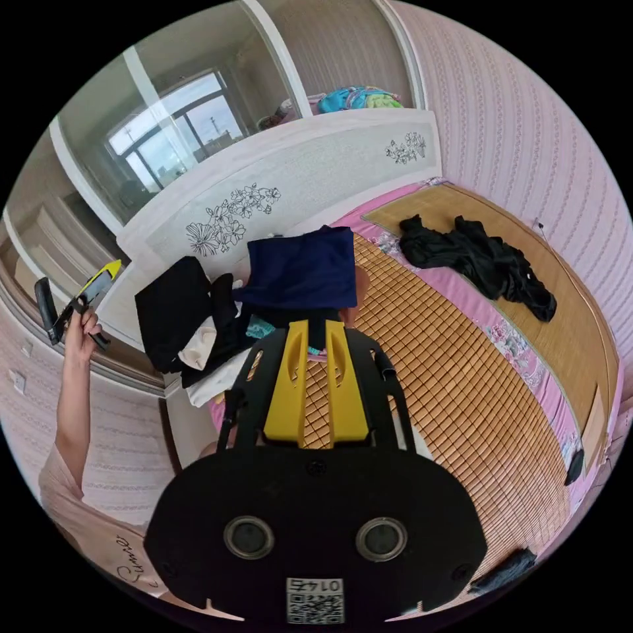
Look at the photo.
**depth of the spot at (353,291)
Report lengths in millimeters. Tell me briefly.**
The spot at (353,291) has a depth from the camera of 456 millimetres.

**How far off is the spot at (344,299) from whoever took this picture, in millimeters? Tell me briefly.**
The z-distance from the camera to the spot at (344,299) is 448 millimetres.

